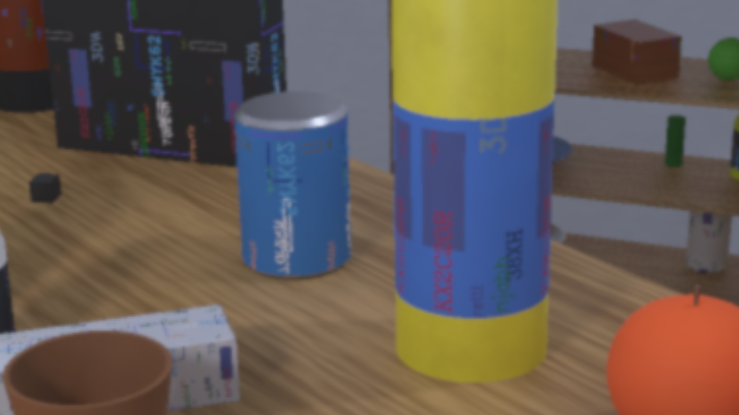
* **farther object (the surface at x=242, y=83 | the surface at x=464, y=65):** the surface at x=242, y=83
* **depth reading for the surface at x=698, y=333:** 72.3 centimetres
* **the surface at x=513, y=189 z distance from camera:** 79.3 centimetres
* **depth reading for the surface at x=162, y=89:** 117.7 centimetres
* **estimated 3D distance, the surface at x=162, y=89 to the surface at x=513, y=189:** 46.3 centimetres
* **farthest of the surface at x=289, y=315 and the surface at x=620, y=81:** the surface at x=620, y=81
